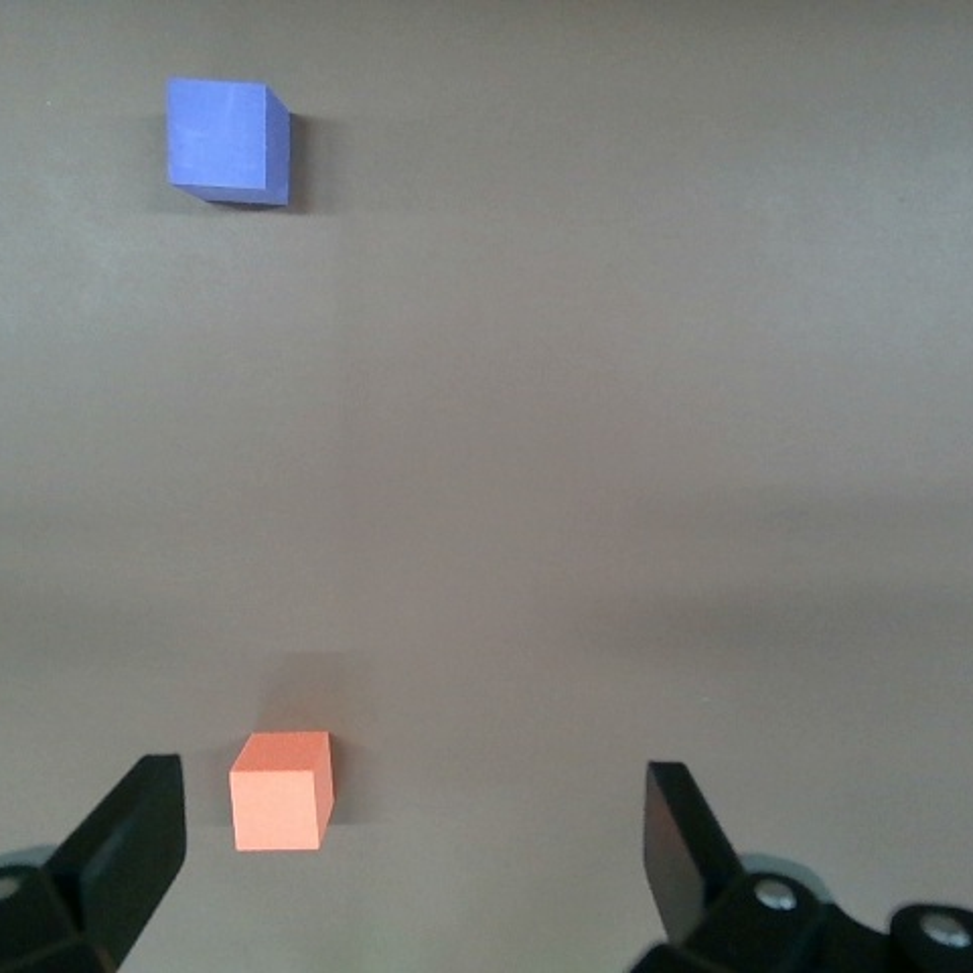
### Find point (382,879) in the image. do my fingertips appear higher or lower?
higher

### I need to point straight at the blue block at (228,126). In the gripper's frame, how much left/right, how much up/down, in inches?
5 inches to the left / 9 inches up

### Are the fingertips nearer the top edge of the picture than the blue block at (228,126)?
no

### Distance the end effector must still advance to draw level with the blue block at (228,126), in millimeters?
334 millimeters

